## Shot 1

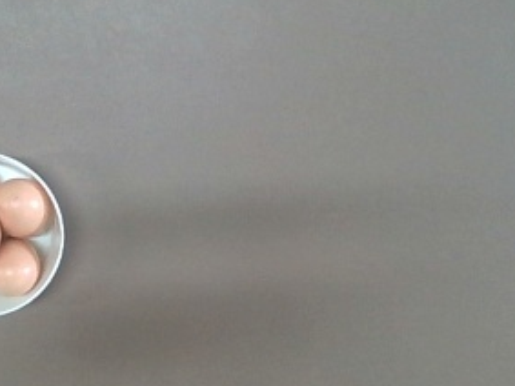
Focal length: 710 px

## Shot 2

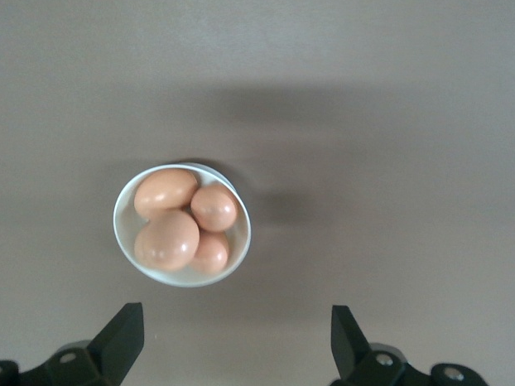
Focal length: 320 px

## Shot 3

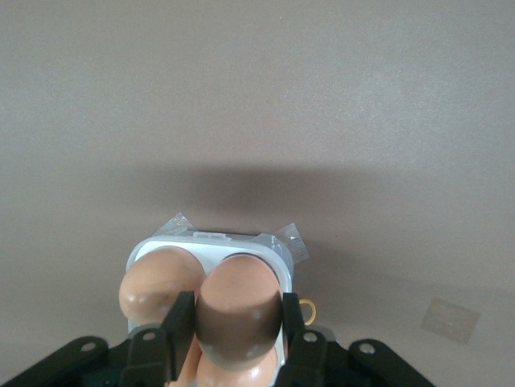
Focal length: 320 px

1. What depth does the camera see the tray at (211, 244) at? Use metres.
0.195 meters from the camera.
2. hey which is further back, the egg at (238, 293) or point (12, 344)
Point (12, 344) lies farther out.
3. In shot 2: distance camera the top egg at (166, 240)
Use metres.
About 0.251 meters from the camera.
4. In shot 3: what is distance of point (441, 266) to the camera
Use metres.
Looks like 0.194 meters.
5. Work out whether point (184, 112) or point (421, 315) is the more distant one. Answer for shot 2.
It would be point (421, 315).
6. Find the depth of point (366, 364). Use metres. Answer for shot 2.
0.102 meters from the camera.
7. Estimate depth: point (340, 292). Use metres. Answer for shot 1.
0.568 meters or so.
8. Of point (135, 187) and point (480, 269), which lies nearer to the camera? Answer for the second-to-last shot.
That's point (135, 187).
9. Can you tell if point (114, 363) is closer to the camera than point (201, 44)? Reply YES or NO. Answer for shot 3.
YES
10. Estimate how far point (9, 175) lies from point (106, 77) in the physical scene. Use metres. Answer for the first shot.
About 0.102 meters, straight-line.
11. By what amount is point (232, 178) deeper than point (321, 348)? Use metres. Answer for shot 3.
By about 0.103 meters.
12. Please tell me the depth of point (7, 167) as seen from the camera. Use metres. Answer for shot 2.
Approximately 0.306 meters.
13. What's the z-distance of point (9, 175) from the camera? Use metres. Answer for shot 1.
That's 0.493 meters.
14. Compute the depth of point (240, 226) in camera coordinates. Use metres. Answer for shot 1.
I'd say 0.547 meters.
